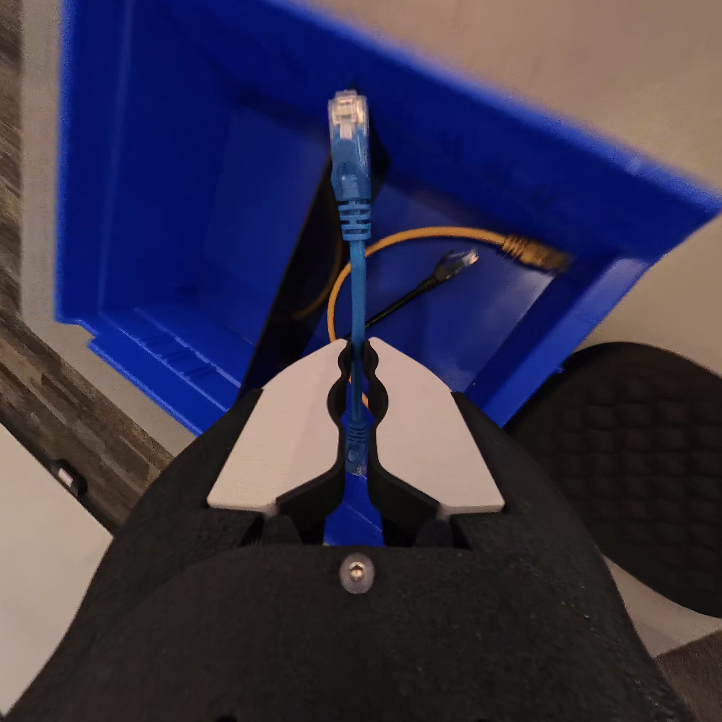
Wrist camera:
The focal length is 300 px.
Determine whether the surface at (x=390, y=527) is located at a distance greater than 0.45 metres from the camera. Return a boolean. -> false
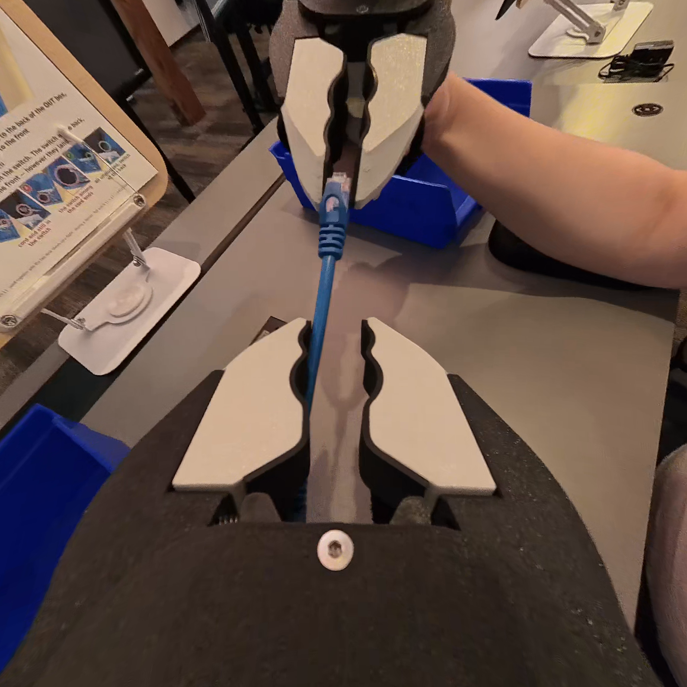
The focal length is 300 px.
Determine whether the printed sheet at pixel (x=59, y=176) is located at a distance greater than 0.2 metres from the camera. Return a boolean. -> true
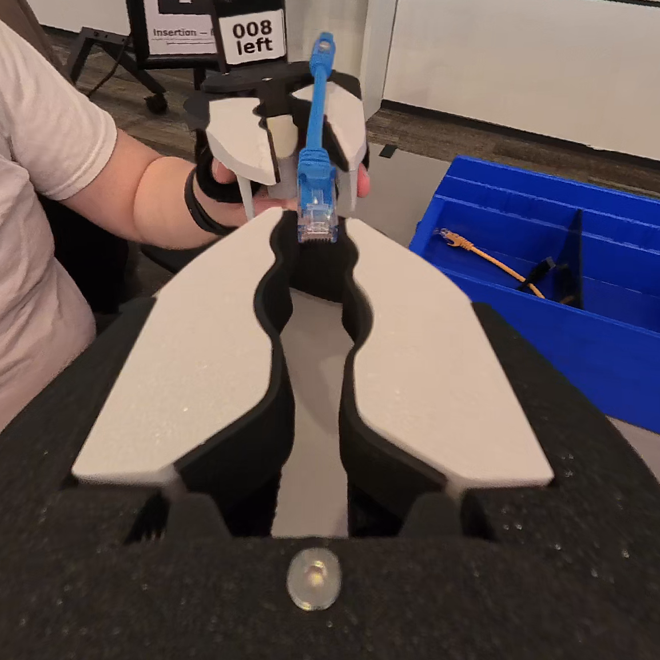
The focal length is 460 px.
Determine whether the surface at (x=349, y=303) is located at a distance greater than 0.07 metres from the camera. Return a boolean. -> true
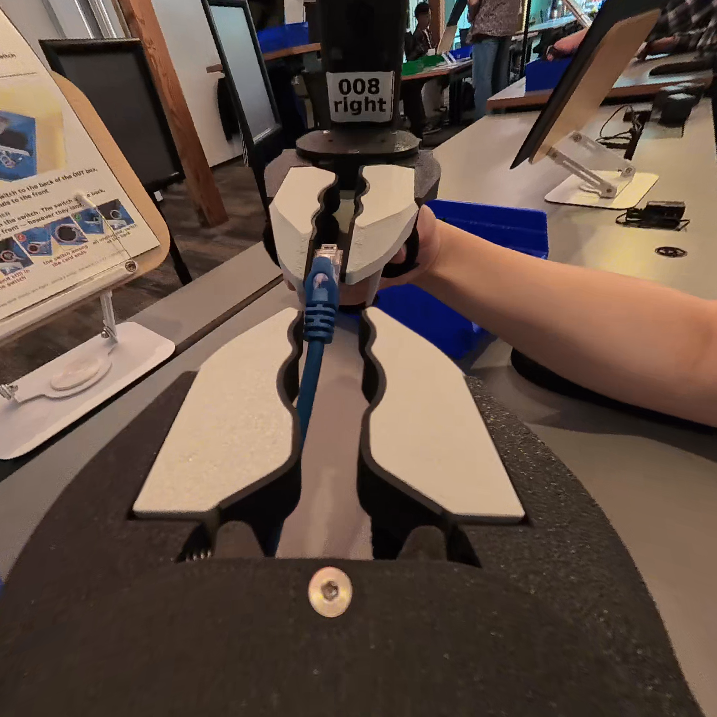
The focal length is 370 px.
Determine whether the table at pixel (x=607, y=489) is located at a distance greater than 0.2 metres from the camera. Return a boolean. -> true
